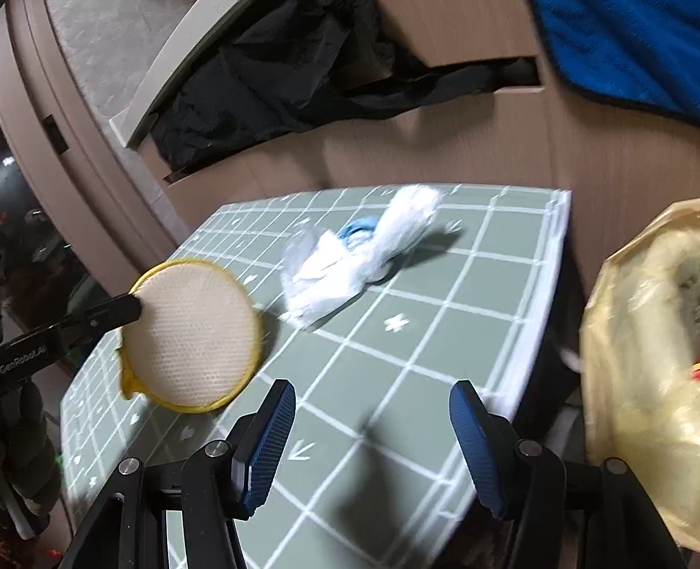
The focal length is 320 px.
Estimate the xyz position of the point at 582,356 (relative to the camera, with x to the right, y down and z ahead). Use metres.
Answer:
(0.143, 0.043, 0.153)

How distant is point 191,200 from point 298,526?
0.790 m

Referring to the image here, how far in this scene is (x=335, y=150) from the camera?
1.191 ft

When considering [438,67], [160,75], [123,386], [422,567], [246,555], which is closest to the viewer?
[422,567]

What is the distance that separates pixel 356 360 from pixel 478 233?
0.133m

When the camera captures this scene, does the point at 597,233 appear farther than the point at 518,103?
Yes

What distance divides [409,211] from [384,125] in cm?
14.8

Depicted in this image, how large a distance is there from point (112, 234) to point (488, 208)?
0.962 meters

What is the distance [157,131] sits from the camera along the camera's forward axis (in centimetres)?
55.4

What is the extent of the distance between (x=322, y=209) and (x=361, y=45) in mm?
200

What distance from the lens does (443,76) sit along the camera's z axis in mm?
219

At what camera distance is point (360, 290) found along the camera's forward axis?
9.41 inches

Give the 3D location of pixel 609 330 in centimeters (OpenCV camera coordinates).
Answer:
(15.6, 2.5, 14.3)

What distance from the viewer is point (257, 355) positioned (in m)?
0.226

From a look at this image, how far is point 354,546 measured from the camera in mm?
109

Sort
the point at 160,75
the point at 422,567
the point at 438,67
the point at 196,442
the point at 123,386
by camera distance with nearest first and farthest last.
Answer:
the point at 422,567
the point at 123,386
the point at 196,442
the point at 438,67
the point at 160,75

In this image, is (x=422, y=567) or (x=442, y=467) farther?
(x=442, y=467)

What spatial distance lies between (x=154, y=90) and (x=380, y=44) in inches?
18.43

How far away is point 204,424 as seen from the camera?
7.91 inches

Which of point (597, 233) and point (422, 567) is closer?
point (422, 567)

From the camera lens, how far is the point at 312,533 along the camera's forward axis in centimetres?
12.0

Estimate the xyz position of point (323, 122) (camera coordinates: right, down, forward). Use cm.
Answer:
(-3.2, -18.3, 32.4)

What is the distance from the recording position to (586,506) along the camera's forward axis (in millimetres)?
49
